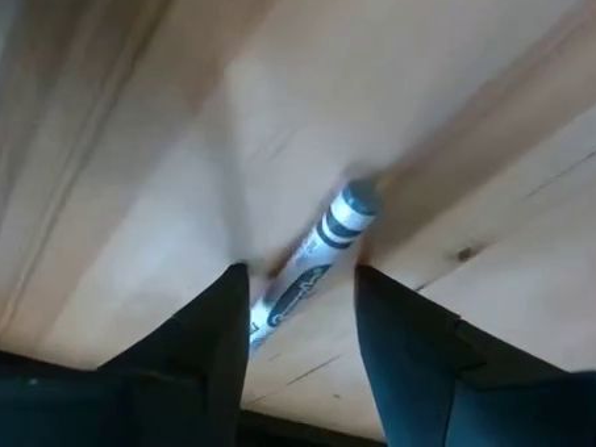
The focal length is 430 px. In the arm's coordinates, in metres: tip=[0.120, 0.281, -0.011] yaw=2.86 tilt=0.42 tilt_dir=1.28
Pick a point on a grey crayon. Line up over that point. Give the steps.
Grey crayon: at (317, 255)
Where the gripper would land: (307, 288)
Offset right in the image ≈ 0.000 m
Offset up in the image ≈ 0.017 m
Image right, in the arm's axes = (cos(yaw), sin(yaw)) = (cos(2.86), sin(2.86)) = (-0.961, 0.278)
Image up, in the arm's axes = (-sin(yaw), cos(yaw)) = (-0.278, -0.961)
Move = offset right × image right + offset up × image up = 0.000 × (-0.961, 0.278) + 0.017 × (-0.278, -0.961) = (-0.005, -0.016) m
Goal = tip + move = (0.120, 0.281) + (-0.005, -0.016) = (0.115, 0.265) m
Distance to move = √((-0.005)² + (-0.016)²) = 0.017 m
Lined up already (within 0.02 m)? 0.017 < 0.02, so yes
